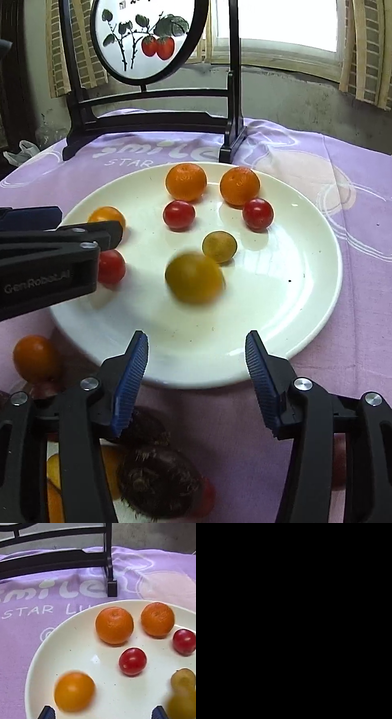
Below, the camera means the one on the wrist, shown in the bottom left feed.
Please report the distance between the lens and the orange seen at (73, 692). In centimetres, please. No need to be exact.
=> 16 centimetres.
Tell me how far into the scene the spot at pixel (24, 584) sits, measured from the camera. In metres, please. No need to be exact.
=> 0.38 metres.
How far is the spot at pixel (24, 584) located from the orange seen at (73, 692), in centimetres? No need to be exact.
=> 29 centimetres.
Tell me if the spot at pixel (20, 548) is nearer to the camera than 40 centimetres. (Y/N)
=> N.
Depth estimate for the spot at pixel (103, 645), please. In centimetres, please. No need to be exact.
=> 24 centimetres.
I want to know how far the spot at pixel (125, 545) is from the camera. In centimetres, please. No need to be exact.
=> 99 centimetres.
